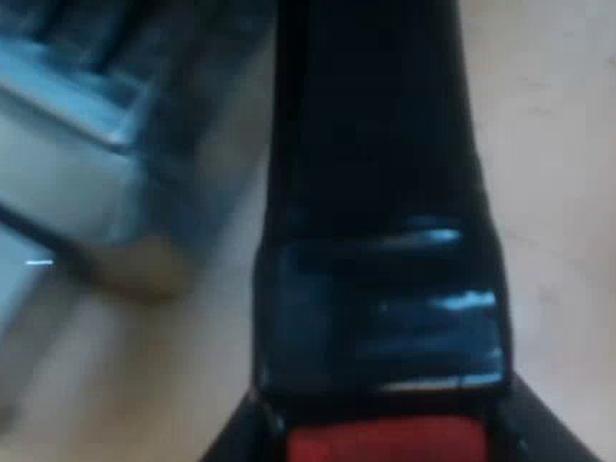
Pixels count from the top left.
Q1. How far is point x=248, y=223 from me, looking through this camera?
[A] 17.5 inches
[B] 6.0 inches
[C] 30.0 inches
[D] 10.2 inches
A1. D

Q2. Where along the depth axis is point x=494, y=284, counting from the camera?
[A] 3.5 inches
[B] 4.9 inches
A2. A

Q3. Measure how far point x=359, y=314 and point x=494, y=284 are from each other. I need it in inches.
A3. 0.6 inches

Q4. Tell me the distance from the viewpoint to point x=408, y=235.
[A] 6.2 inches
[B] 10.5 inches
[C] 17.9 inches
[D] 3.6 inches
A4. D

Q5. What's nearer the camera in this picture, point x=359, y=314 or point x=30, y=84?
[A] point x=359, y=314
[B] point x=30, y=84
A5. A

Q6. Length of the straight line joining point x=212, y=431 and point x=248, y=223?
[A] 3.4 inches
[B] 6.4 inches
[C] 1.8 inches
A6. B

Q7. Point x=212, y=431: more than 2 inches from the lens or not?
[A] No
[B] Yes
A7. B

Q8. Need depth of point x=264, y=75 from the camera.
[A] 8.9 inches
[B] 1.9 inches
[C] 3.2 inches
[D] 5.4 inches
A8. A

